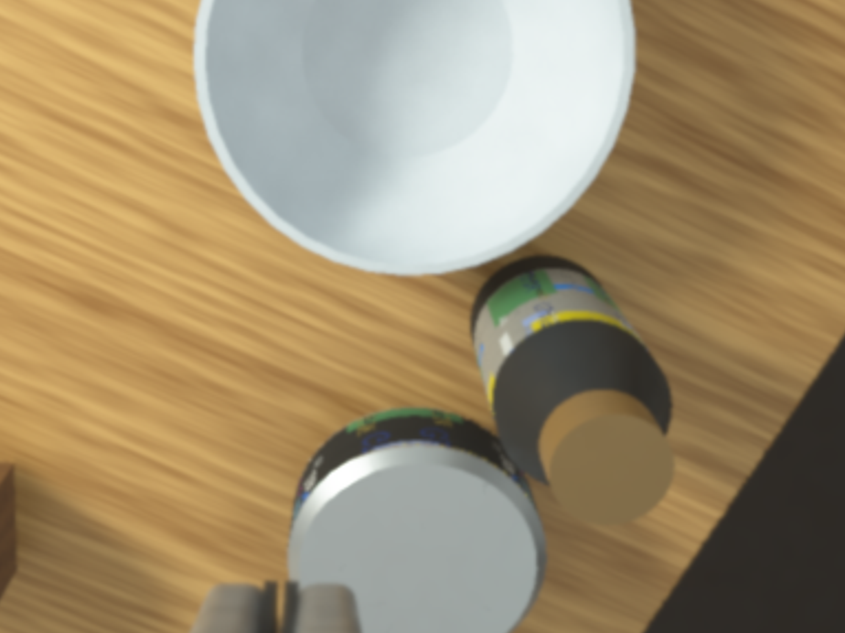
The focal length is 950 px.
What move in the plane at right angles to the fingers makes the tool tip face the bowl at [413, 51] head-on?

right 2.8 cm, then up 3.6 cm

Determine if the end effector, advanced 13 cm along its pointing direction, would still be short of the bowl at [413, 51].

yes

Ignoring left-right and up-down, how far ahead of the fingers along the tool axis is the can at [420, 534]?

around 17.2 cm

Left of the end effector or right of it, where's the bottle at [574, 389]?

right

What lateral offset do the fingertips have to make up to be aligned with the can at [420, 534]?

right 3.0 cm

